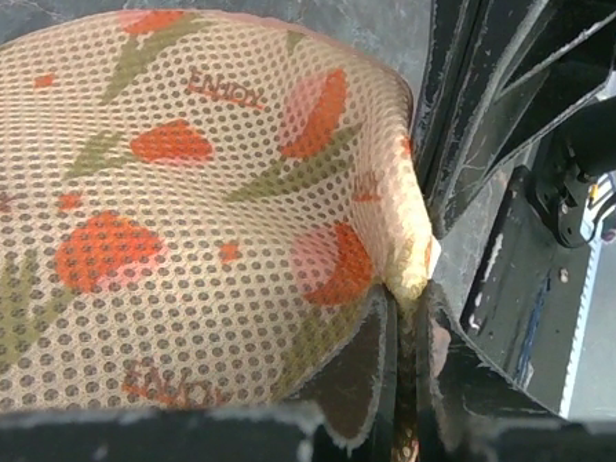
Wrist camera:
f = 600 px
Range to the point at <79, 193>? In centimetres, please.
16 centimetres.

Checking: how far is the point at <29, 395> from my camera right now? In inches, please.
5 inches.

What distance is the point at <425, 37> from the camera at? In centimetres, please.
41 centimetres.

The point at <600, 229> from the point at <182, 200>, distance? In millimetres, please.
472 millimetres.

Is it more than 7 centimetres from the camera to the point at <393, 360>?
Yes.

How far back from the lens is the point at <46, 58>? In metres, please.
0.19 metres.

